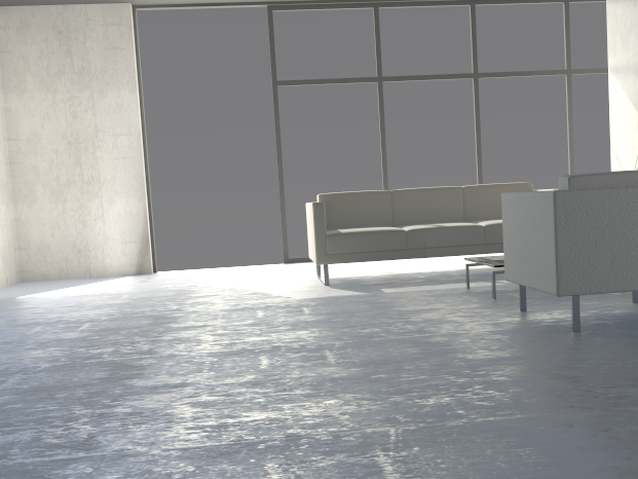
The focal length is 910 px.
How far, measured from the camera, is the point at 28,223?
8631 mm

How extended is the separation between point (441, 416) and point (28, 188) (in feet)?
22.7

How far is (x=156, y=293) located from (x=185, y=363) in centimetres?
314

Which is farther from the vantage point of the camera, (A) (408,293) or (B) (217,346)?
(A) (408,293)

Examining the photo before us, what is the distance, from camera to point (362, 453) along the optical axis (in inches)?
85.1

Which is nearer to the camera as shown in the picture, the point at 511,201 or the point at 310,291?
the point at 511,201

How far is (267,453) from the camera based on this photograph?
2.22 meters

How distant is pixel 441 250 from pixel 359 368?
3.36 meters

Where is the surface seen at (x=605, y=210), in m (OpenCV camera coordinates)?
(1.18, -0.12, 3.71)

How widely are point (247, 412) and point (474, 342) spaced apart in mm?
1282

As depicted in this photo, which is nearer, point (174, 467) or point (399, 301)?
point (174, 467)

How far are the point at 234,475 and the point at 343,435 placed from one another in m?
0.38

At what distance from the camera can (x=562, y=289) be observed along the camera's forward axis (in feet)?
12.2

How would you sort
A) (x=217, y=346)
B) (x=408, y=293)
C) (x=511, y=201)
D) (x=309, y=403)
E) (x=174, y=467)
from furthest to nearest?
(x=408, y=293) → (x=511, y=201) → (x=217, y=346) → (x=309, y=403) → (x=174, y=467)

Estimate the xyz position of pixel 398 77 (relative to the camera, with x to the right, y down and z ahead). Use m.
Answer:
(0.78, -1.58, 8.99)

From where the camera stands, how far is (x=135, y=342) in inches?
168

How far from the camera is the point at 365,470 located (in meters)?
2.03

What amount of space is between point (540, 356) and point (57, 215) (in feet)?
20.7

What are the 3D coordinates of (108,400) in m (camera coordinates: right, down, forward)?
(-0.69, 0.53, 3.00)

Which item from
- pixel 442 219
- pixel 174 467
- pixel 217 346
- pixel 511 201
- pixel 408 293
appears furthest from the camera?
pixel 442 219

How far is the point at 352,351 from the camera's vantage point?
364cm

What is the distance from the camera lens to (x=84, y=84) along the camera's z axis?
862cm

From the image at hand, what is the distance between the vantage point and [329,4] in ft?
29.2
